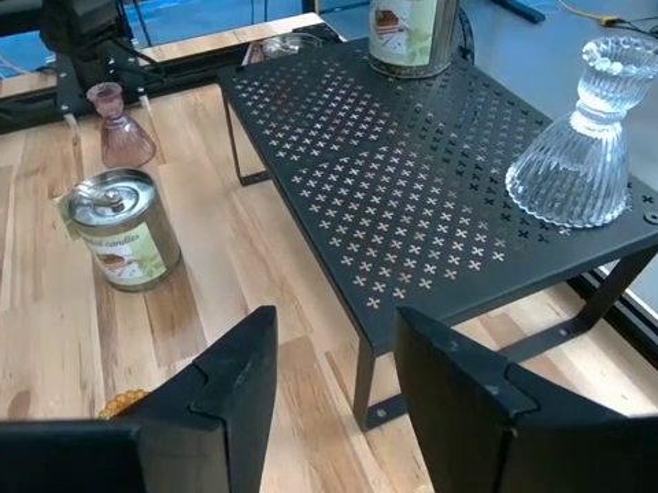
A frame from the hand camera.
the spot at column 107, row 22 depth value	56.4 centimetres
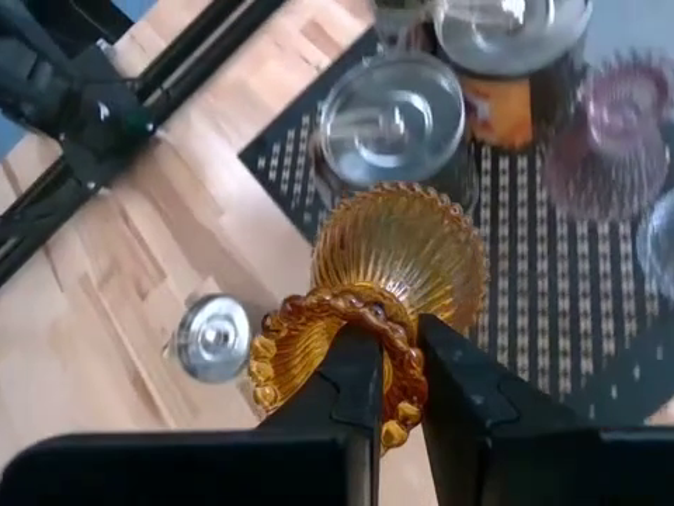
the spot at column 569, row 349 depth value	24.5 centimetres
